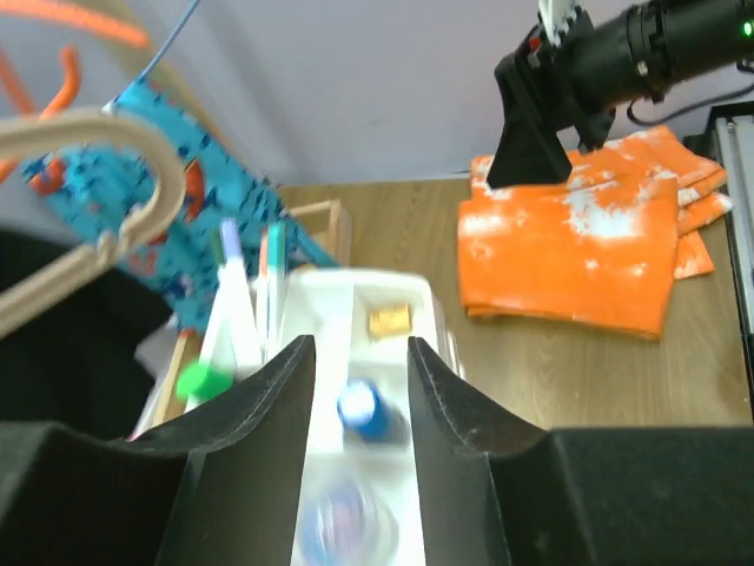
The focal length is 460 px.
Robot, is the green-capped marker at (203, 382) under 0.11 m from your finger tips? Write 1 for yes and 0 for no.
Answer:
0
